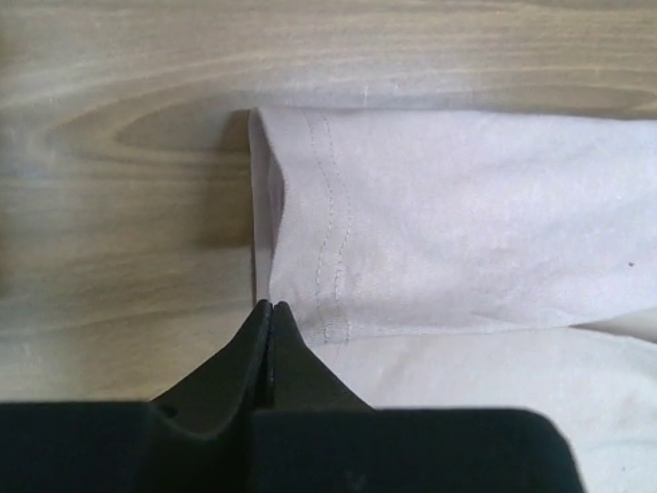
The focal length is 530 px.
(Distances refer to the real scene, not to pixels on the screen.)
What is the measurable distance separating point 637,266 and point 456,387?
109 millimetres

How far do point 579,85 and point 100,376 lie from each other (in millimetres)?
240

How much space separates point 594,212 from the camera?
247 millimetres

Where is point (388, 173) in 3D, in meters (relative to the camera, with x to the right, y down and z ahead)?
(0.022, -0.027, 0.201)

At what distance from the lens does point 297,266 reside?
189 millimetres

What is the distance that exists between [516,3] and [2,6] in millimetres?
196

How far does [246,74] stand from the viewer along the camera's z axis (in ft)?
0.62

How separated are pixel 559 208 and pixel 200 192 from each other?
156 millimetres

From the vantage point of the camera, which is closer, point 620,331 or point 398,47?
point 398,47

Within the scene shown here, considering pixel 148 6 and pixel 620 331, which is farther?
pixel 620 331

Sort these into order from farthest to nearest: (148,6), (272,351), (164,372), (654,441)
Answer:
(654,441), (164,372), (148,6), (272,351)

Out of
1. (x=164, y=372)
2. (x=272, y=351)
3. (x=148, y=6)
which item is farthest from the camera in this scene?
(x=164, y=372)

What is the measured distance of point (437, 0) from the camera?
0.694 ft

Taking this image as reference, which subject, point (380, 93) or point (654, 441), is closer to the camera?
point (380, 93)

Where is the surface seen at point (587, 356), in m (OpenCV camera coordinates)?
(0.130, 0.056, 0.272)

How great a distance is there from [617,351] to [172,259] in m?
0.23

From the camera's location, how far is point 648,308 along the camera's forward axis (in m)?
0.28

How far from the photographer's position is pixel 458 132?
0.21m

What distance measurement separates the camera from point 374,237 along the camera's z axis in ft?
0.66

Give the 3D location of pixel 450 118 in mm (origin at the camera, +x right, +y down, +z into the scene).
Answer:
(48, -51, 213)

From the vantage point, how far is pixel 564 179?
0.24 meters

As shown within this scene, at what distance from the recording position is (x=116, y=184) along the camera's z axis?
0.18m

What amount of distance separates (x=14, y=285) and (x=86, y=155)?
0.05 m
